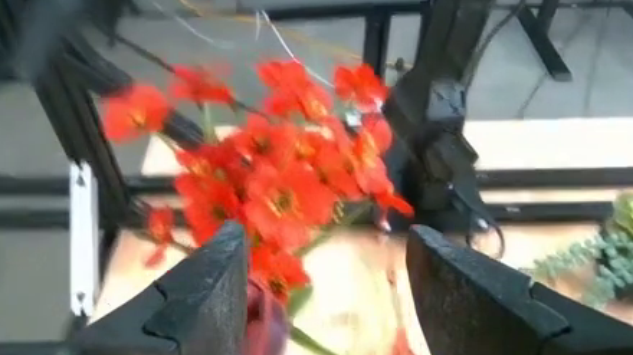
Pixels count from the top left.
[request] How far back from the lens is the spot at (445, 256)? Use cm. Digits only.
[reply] 8.7
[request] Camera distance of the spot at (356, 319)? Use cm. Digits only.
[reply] 46.7
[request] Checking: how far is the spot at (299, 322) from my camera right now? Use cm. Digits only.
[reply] 46.4
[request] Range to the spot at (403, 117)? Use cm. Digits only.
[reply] 45.1
